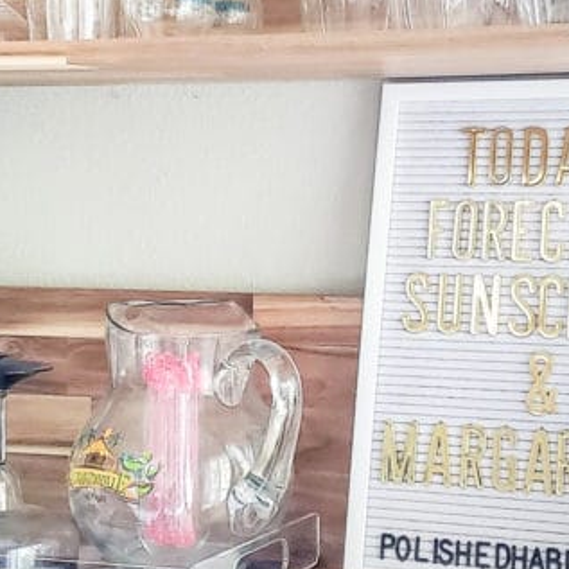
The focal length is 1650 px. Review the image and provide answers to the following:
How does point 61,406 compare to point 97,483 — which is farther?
point 61,406

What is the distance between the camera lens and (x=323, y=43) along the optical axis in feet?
4.15

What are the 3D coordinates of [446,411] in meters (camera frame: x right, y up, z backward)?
(0.14, -0.11, -1.46)

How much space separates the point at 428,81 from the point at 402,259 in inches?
6.4

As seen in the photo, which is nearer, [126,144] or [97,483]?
[97,483]

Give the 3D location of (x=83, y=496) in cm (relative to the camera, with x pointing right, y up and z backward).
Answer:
(-17, -18, -142)

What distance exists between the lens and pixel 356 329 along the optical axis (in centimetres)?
153

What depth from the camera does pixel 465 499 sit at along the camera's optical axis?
56.7 inches

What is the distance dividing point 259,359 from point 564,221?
29 cm

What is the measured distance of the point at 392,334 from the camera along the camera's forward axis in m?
1.49

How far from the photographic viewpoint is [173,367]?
142cm

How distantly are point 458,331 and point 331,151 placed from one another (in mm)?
221

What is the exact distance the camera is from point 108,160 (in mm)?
1657

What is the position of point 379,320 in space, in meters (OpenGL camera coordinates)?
(0.09, -0.03, -1.50)

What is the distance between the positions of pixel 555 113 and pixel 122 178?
1.46ft

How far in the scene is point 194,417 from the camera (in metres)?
1.40

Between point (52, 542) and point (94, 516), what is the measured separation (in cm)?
5

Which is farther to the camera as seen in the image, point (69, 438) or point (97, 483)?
point (69, 438)

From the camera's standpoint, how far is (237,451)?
1410mm

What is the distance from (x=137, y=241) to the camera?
164 centimetres

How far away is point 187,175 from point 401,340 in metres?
0.29
